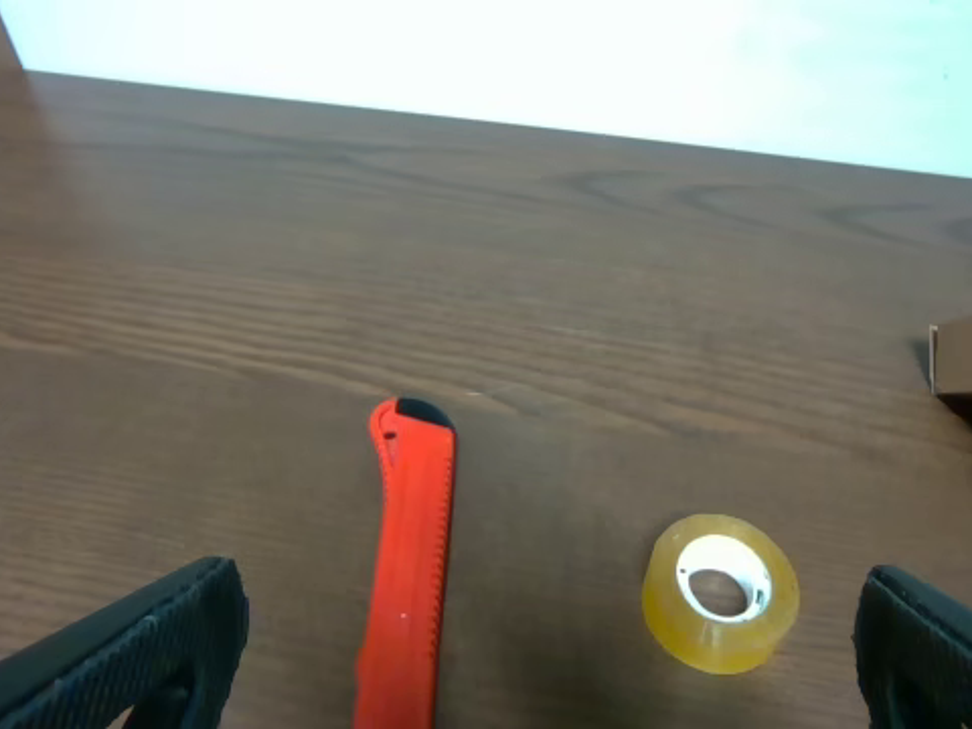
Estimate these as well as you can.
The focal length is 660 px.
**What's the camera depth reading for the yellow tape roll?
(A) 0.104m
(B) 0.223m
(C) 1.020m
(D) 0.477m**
(B) 0.223m

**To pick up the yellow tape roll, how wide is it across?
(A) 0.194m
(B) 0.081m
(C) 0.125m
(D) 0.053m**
(D) 0.053m

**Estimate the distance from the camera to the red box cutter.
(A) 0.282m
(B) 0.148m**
(A) 0.282m

